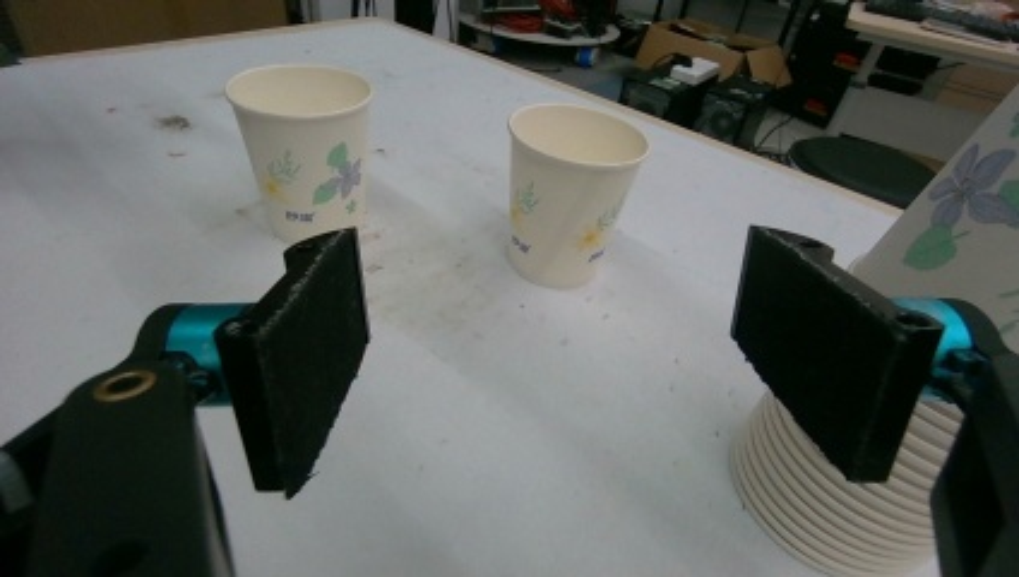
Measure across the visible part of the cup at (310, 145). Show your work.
Real size: about 5.9 cm
Endpoints: (251, 161), (367, 131)
Apparent size = sqrt((367 - 251)^2 + (161 - 131)^2) = 120 px
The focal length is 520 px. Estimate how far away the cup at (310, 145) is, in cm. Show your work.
Depth = focal length * real size / apparent size = 520 * 5.9 / 120 = 25.6 cm
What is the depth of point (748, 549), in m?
0.188
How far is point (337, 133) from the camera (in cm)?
25.3
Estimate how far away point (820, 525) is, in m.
0.175
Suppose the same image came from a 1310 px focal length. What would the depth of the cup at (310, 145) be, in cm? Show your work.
Depth = focal length * real size / apparent size = 1310 * 5.9 / 120 = 64.4 cm
